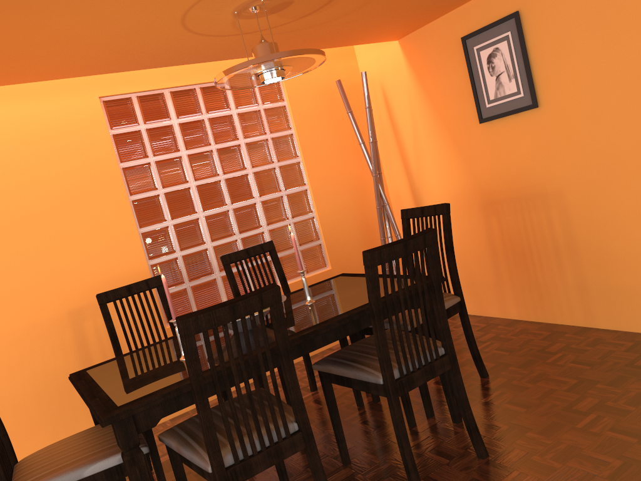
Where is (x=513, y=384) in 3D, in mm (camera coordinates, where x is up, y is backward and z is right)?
(-608, -2338, 813)

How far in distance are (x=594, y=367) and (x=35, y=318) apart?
253cm

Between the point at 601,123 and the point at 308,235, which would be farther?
the point at 308,235

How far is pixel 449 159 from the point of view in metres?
3.22

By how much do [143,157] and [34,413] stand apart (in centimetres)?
136

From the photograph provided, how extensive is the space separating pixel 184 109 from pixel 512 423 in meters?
2.27

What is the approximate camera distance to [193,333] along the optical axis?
4.41ft

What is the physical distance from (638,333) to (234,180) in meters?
2.20

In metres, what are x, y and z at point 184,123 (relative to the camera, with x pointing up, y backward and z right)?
(0.65, -3.07, -0.75)

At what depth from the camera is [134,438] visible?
1.51m

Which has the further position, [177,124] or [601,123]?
[177,124]

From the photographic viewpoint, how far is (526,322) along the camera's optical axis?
3030mm

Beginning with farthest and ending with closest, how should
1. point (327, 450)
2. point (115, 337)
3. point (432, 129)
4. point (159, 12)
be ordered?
point (432, 129) → point (115, 337) → point (327, 450) → point (159, 12)

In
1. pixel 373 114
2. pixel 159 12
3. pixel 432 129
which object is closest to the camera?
pixel 159 12

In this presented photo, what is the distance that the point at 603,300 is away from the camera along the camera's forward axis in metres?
2.64

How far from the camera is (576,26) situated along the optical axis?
2394 millimetres

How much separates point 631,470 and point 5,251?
264 centimetres

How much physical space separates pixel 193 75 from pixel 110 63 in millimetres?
814

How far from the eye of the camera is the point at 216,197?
3.15m

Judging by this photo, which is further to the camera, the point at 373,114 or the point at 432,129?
the point at 373,114

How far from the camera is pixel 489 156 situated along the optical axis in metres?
2.97

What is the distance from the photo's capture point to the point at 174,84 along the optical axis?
3.03 metres

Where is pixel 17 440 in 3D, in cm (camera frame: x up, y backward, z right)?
(-93, -259, -142)
